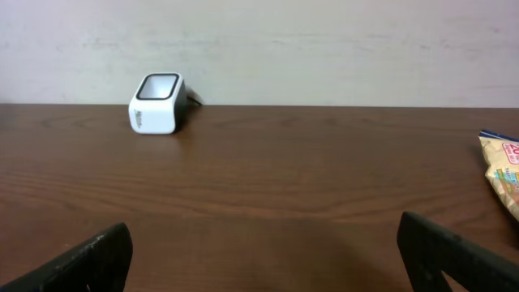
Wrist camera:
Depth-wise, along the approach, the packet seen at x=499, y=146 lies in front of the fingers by 27.1 cm.
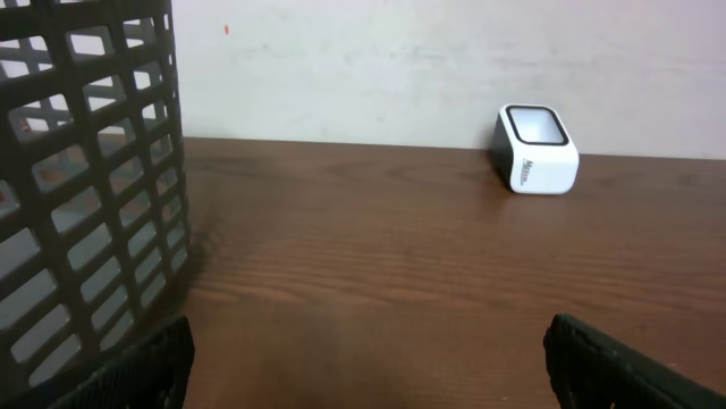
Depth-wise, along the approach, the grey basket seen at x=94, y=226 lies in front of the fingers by 9.3 cm.
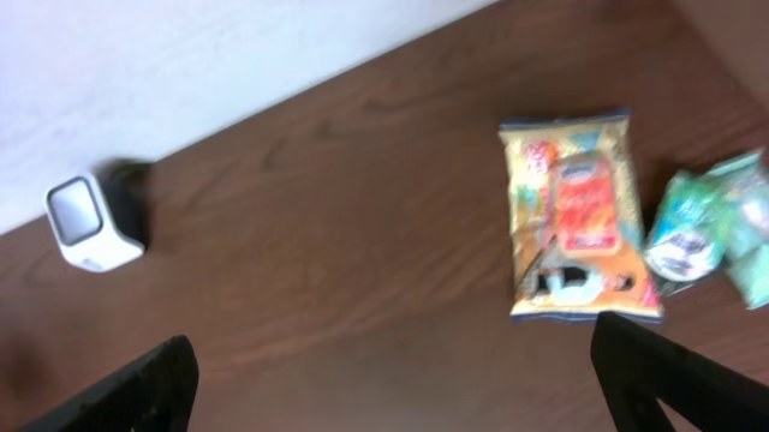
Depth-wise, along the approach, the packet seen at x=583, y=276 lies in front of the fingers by 23.1 cm.
